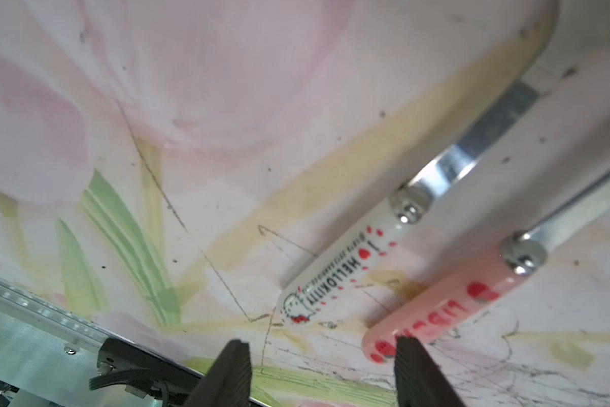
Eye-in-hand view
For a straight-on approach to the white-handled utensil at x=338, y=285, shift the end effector 0.4cm to the right and 1.0cm up.
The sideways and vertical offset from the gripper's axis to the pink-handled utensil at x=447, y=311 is 3.5cm to the right and 0.9cm up.
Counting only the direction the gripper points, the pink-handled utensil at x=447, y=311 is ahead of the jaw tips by 0.7cm.
